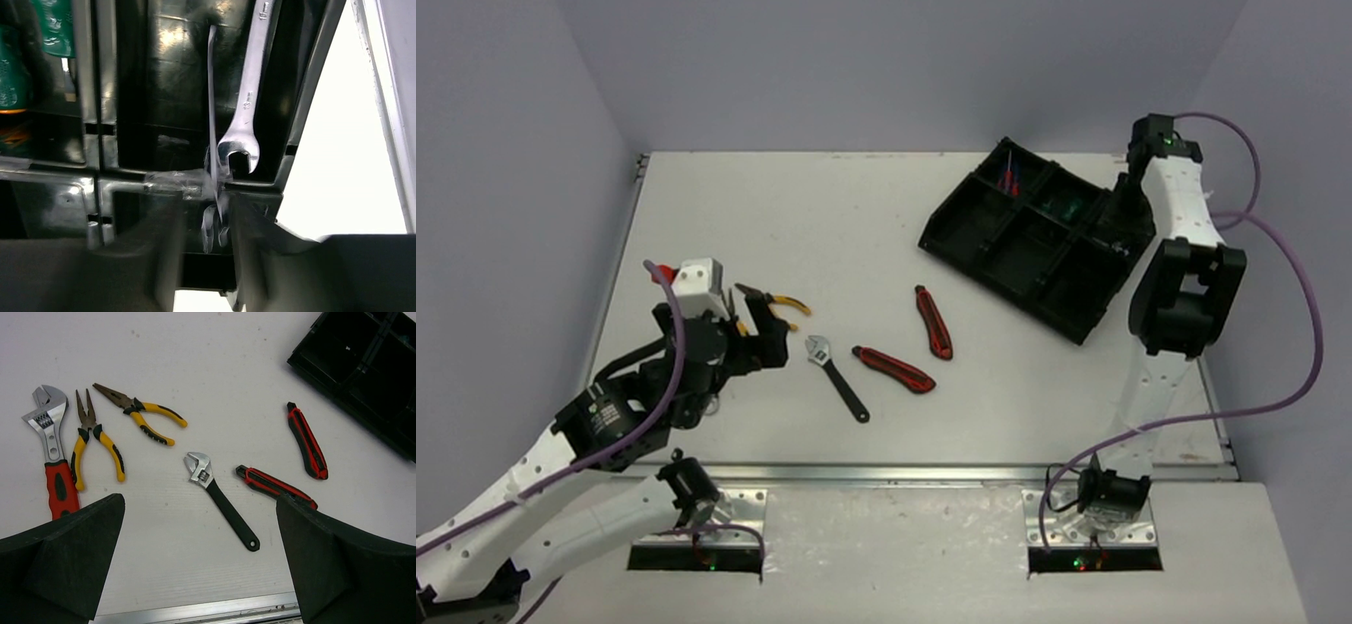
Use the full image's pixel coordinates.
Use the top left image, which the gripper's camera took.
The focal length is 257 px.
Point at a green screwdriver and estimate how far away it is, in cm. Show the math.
Location: (13, 65)
Opposite edges: (16, 30), (16, 109)
Apparent size = 109 − 30 = 79 px
Actual size ≈ 5.6 cm
Depth = focal length × actual size ÷ apparent size = 257 × 5.6 ÷ 79 = 18.2 cm
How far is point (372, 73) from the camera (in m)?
0.223
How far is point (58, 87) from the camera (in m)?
0.204
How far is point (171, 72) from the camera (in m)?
0.207
